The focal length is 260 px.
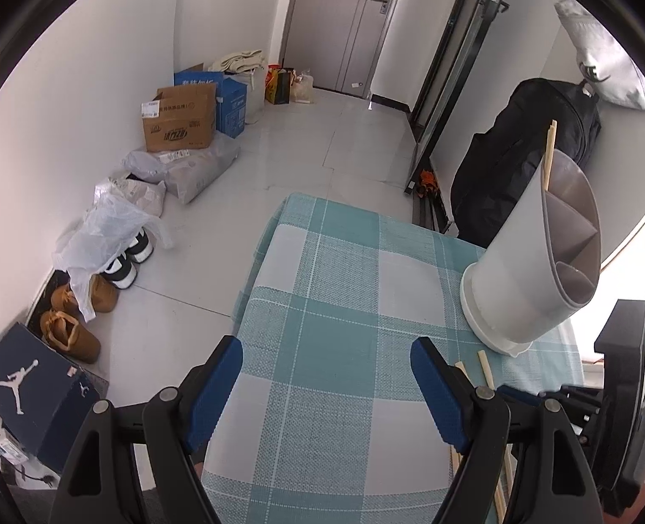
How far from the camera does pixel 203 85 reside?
2.438ft

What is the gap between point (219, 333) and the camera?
1.919 feet

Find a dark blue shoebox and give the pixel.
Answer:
(34, 388)

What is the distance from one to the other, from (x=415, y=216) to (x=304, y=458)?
3.257 ft

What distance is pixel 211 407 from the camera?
72mm

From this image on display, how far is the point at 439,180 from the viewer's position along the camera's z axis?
3.586ft

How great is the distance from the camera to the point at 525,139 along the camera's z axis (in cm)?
34.5

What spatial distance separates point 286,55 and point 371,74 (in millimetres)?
775

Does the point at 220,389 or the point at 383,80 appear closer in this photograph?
the point at 220,389

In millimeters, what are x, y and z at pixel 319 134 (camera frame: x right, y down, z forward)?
(-20, -703, 1319)

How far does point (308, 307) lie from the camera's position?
202mm

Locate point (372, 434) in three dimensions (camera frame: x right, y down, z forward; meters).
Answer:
(0.035, 0.118, 0.149)

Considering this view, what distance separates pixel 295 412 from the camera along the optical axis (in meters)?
0.150

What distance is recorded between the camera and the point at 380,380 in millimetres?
176

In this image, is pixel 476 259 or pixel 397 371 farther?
pixel 476 259

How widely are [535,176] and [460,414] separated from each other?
0.618 feet

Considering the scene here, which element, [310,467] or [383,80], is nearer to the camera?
[310,467]

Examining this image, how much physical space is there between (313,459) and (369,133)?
5.456ft
